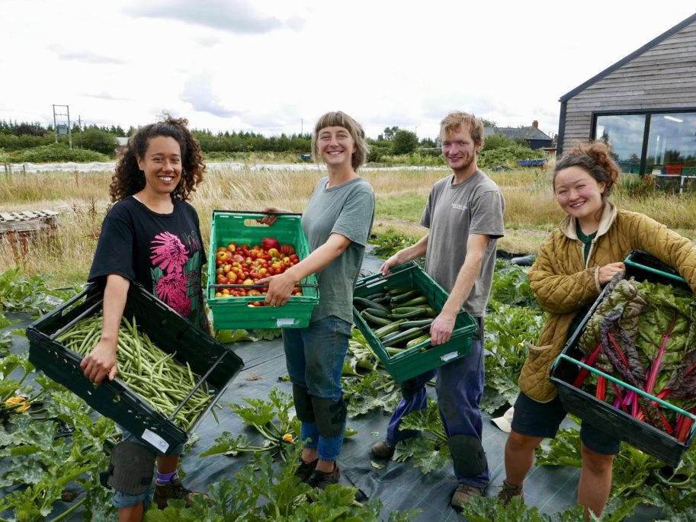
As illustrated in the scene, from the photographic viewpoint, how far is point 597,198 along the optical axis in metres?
2.25

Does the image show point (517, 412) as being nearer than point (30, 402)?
Yes

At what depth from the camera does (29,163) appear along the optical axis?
1271 inches

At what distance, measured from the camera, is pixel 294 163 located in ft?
112

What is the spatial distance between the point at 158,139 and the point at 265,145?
5338 cm

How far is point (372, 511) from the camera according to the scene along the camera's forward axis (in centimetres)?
224

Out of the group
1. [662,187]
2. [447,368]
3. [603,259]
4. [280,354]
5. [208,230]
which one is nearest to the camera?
[603,259]

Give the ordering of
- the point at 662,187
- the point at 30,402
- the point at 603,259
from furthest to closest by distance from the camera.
the point at 662,187, the point at 30,402, the point at 603,259

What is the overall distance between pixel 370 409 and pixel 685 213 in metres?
11.8

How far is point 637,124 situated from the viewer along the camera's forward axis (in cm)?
1562

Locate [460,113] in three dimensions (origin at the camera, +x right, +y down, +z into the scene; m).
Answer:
(0.63, -0.82, 2.75)

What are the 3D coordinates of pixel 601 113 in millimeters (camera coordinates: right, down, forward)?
(8301, -4852, 16216)

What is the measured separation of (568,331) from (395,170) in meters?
27.0

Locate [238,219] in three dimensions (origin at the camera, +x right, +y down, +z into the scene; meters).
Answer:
(-0.70, -0.27, 3.22)

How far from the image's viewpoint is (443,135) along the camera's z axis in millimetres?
2758

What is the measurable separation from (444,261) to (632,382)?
1.17m

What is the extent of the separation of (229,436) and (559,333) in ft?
6.69

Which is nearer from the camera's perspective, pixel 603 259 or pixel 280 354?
pixel 603 259

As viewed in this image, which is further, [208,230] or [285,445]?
[208,230]

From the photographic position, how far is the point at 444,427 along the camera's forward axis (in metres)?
3.00

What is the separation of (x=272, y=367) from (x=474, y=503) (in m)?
2.59

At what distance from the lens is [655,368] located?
2.02 meters

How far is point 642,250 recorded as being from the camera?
2184 millimetres
